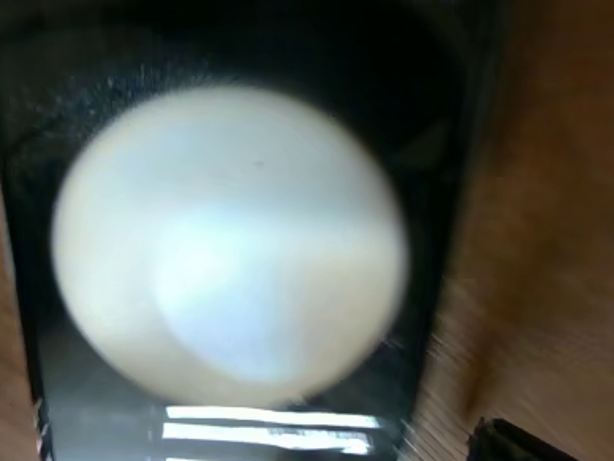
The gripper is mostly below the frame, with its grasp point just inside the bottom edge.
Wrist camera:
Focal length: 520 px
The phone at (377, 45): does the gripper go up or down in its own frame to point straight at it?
up
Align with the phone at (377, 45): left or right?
right
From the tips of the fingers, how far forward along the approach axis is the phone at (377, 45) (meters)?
0.009
